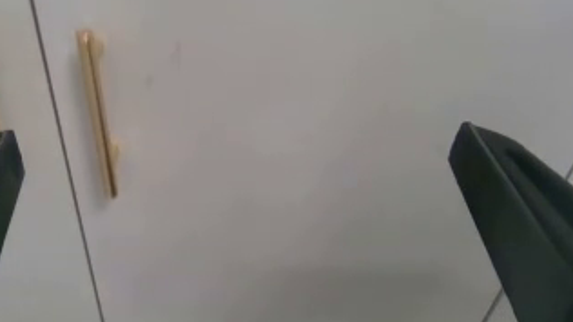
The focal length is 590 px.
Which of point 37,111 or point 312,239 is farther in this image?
point 312,239

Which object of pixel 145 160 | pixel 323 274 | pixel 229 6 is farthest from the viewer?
pixel 323 274

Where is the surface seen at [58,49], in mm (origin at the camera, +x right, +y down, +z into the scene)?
(-152, -75, 381)

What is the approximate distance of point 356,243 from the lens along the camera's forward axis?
1.783 feet

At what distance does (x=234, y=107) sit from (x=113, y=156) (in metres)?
0.10

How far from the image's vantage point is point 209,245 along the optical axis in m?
0.54

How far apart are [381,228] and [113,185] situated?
234 millimetres

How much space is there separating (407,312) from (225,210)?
0.785 ft

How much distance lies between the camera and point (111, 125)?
431 mm

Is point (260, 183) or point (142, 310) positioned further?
point (142, 310)

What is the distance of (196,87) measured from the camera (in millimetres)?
410

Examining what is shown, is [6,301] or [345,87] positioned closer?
[345,87]

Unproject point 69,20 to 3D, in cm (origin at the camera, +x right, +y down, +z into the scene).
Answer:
(-13.9, -9.0, 36.6)

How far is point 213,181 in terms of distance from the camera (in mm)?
478

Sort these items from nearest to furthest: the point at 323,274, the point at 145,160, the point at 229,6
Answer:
1. the point at 229,6
2. the point at 145,160
3. the point at 323,274

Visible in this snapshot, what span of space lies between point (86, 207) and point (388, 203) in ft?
0.84

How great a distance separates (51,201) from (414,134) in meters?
0.30

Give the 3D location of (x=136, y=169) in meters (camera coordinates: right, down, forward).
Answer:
(-0.120, 0.006, 0.463)

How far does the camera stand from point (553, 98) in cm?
44.2

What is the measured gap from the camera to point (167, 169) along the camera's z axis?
46.5cm

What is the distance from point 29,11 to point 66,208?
0.20 metres

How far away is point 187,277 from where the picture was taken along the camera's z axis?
574 millimetres

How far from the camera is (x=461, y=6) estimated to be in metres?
0.38
